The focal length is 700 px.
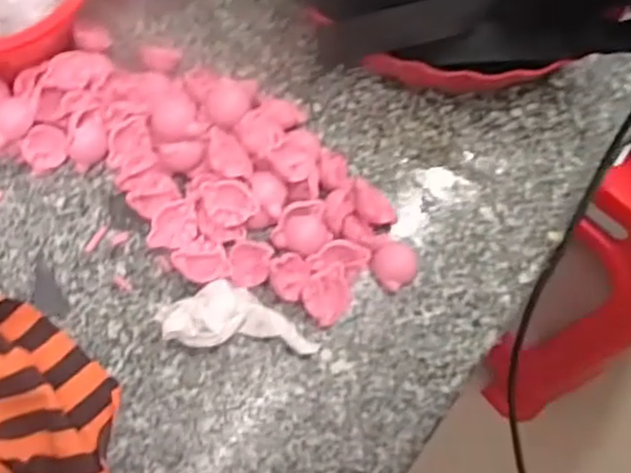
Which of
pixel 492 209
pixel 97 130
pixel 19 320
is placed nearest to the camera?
pixel 19 320

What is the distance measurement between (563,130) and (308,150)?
197 millimetres

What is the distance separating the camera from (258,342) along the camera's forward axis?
17.25 inches

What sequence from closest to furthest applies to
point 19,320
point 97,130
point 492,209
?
point 19,320 < point 97,130 < point 492,209

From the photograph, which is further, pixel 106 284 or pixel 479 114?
pixel 479 114

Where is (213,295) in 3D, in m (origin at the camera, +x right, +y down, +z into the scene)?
(-0.063, 0.037, 0.427)

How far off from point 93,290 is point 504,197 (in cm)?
28.7

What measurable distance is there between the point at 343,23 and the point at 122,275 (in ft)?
0.732

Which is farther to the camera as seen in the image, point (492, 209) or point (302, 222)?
point (492, 209)

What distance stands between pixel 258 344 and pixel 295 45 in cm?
22.9

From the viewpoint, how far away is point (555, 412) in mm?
1312

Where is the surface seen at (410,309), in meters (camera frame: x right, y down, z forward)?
(0.059, 0.047, 0.468)

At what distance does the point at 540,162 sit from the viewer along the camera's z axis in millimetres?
535

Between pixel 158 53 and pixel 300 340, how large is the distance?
0.222 meters

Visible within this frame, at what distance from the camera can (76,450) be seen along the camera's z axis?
0.381 metres

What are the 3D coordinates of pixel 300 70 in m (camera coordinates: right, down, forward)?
(-0.013, -0.121, 0.521)

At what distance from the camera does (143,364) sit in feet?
1.365

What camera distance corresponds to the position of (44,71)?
45.3 cm

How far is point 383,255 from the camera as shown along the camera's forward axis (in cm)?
46.6

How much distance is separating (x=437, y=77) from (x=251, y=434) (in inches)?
10.35

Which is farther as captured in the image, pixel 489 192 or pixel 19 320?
pixel 489 192

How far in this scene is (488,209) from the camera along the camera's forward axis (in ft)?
1.664

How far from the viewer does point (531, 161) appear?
20.97 inches
